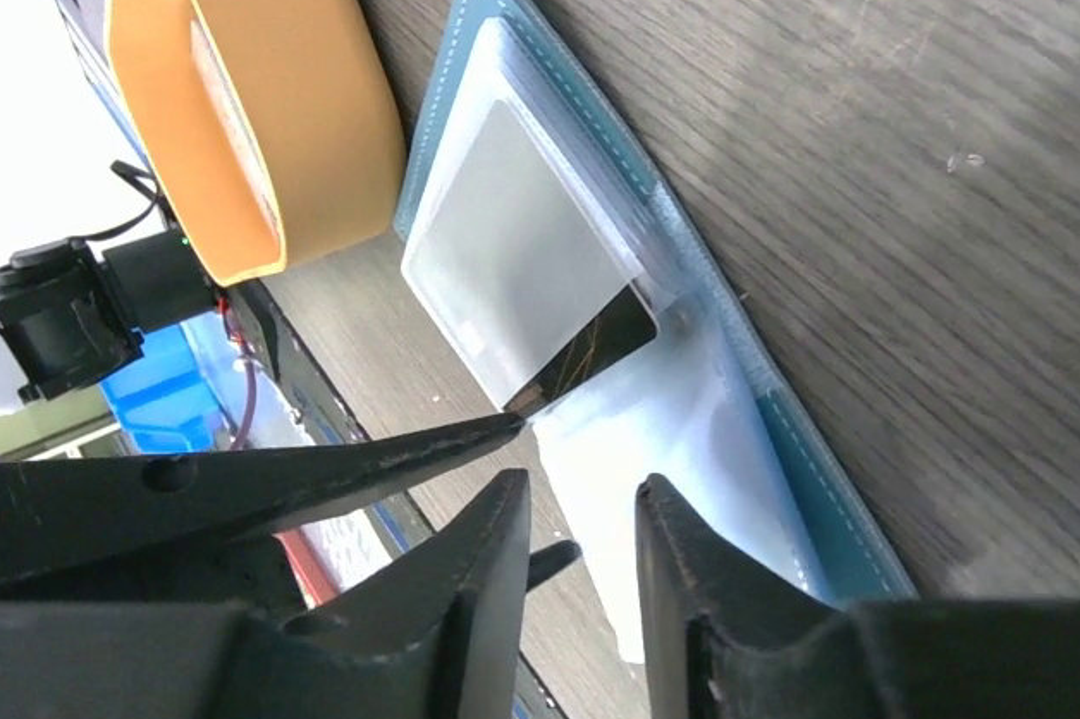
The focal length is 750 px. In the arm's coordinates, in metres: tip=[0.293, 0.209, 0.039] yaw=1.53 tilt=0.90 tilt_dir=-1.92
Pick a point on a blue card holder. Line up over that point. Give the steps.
Blue card holder: at (857, 558)
Spot straight below the gripper: (670, 433)
Offset right in the picture ≈ 0.046 m
Offset up in the picture ≈ -0.003 m
Picture right, in the arm's axes = (cos(yaw), sin(yaw)) = (cos(1.53), sin(1.53)) = (0.041, 0.999)
Picture up, in the arm's axes = (-sin(yaw), cos(yaw)) = (-0.999, 0.041)
Move = offset right * picture right + offset up * picture up = 0.046 * (0.041, 0.999) + (-0.003) * (-0.999, 0.041) = (0.005, 0.046) m
Goal = tip + move = (0.293, 0.209) + (0.005, 0.046) = (0.298, 0.255) m
Length of the move = sqrt(0.005^2 + 0.046^2) = 0.046 m
Lined up to begin with (within 0.02 m)? 0.046 >= 0.02, so no
